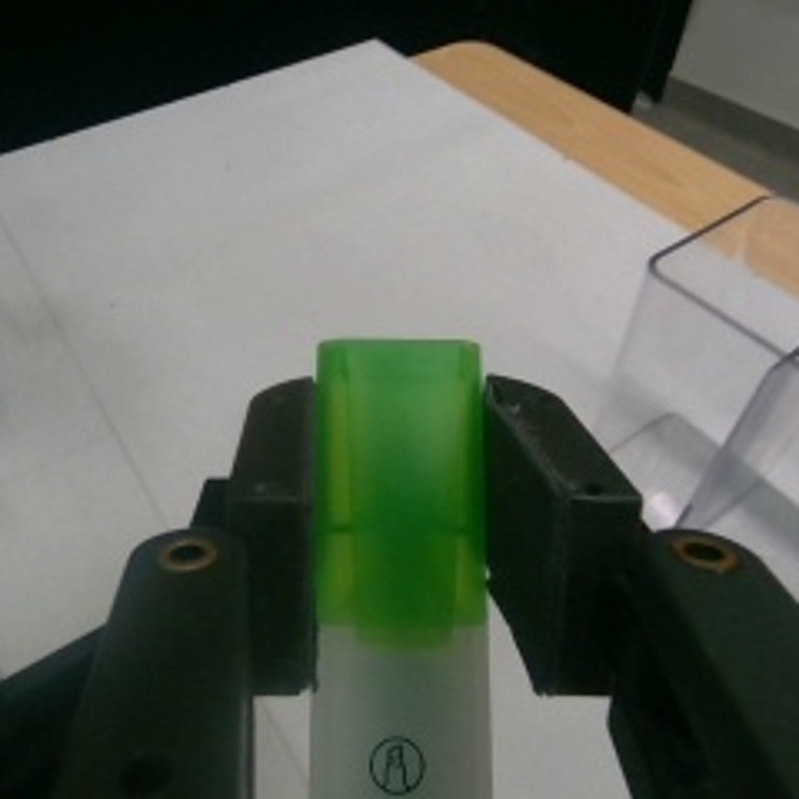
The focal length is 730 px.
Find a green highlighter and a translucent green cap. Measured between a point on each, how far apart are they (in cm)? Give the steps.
Green highlighter: pixel (401, 600), depth ≈ 8.4 cm
Translucent green cap: pixel (397, 387), depth ≈ 9.2 cm
Offset across the image ≈ 2.5 cm
Depth offset = 9.2 - 8.4 = 0.8 cm
Straight-line distance = √(offset across the image² + depth offset²) = √(2.5² + 0.8²) = 2.6 cm
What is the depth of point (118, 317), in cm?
33.9
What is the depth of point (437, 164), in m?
0.421
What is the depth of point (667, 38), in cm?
168.7
